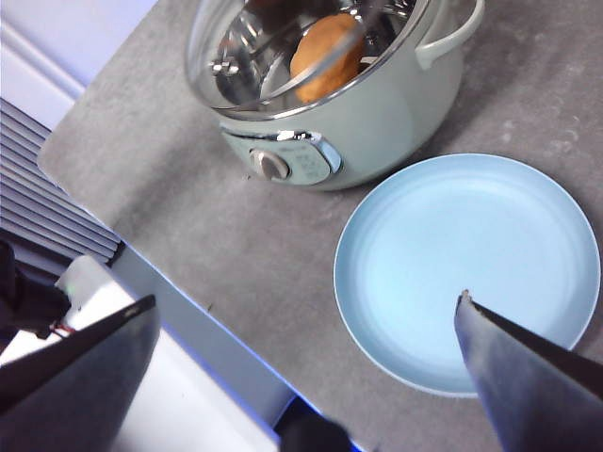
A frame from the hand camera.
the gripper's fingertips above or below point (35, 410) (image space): above
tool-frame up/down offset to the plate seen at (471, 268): down 9 centimetres
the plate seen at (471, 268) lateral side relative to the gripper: right
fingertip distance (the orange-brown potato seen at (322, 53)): 32 centimetres
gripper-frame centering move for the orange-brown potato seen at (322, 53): right 1 centimetre and up 8 centimetres
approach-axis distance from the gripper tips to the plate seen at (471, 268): 20 centimetres
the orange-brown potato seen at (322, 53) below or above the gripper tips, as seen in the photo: above
